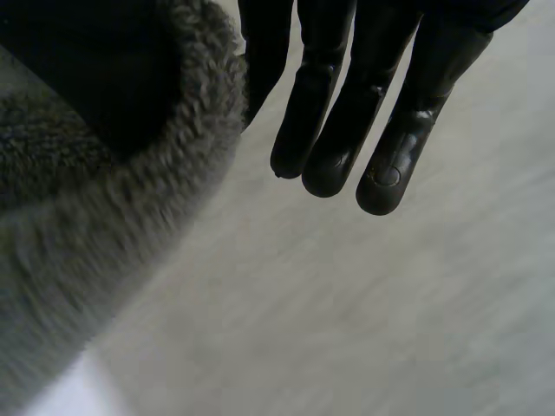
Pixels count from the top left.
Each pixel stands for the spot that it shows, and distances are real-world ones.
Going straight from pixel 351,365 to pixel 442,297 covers 197 mm.
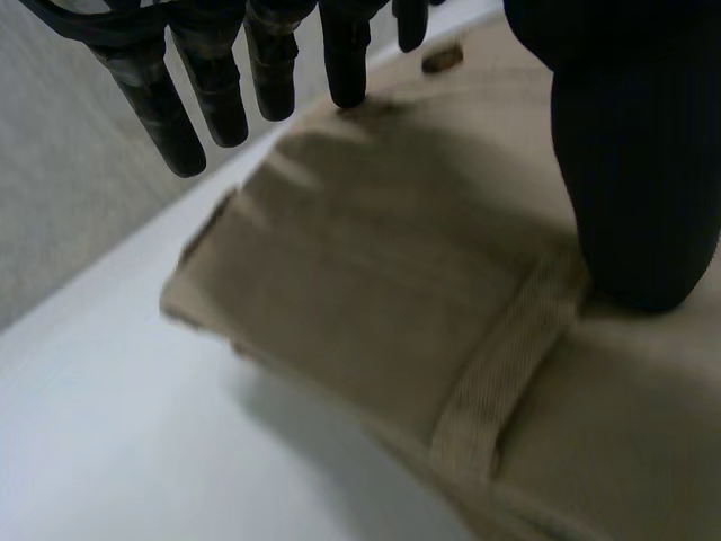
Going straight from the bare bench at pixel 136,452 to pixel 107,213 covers 443 mm.
